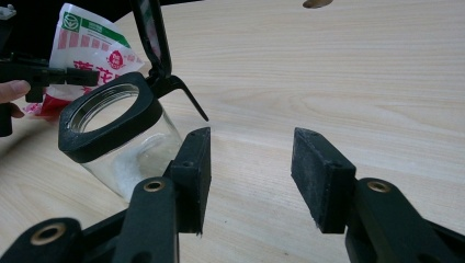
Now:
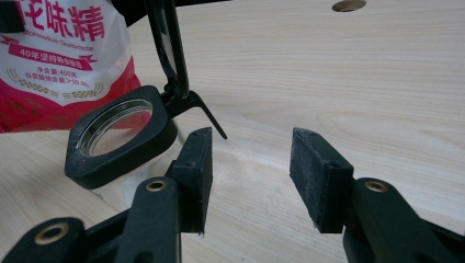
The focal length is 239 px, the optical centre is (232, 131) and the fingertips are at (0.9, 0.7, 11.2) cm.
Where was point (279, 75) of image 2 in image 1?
[255, 65]
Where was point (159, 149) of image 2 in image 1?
[146, 124]
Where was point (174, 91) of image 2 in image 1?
[159, 73]
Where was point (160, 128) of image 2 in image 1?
[146, 106]
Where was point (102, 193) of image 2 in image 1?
[93, 167]
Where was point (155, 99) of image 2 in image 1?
[140, 83]
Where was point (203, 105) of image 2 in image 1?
[185, 88]
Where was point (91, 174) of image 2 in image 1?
[84, 147]
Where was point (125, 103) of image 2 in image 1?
[113, 88]
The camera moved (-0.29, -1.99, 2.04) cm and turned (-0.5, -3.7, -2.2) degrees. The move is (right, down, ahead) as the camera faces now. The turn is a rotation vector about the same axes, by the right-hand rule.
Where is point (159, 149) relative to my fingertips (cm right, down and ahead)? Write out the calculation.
In image 1: (146, 124)
Lens distortion: small
With the camera's turn undone = (146, 124) rotated by (0.5, 3.7, 2.2) degrees = (163, 119)
Parallax in y = 119 - 149 = -30 px
Pixels from centre = 119 - 131 = -12 px
Depth = (focal length * move down - pixels from centre * move ahead) / parallax = (239 * (-1.99) - (-12) * 2.04) / (-30) = (-475.61 - (-24.48)) / (-30) = -451.13 / (-30) = 15.0 cm
Right of the camera = (x - centre x) * depth / focal length = (159 - 232) * 15.0 / 239 = -4.6 cm
Down from the camera = (y - centre y) * depth / focal length = (149 - 131) * 15.0 / 239 = 1.1 cm
From the fingertips = (right, down, depth) - fingertips = (-4.6, 1.1, 15.0) - (0.9, 0.7, 11.2) = (-5.5, 0.4, 3.8) cm
Is that point where the fingertips would close? no
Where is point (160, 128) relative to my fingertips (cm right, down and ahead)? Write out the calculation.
In image 1: (146, 106)
Lens distortion: small
With the camera's turn undone = (146, 106) rotated by (0.5, 3.7, 2.2) degrees = (164, 101)
Parallax in y = 101 - 128 = -27 px
Pixels from centre = 101 - 131 = -30 px
Depth = (focal length * move down - pixels from centre * move ahead) / parallax = (239 * (-1.99) - (-30) * 2.04) / (-27) = (-475.61 - (-61.2)) / (-27) = -414.41 / (-27) = 15.3 cm
Right of the camera = (x - centre x) * depth / focal length = (160 - 232) * 15.3 / 239 = -4.6 cm
Down from the camera = (y - centre y) * depth / focal length = (128 - 131) * 15.3 / 239 = -0.2 cm
From the fingertips = (right, down, depth) - fingertips = (-4.6, -0.2, 15.3) - (0.9, 0.7, 11.2) = (-5.5, -0.9, 4.1) cm
Is that point where the fingertips would close? no
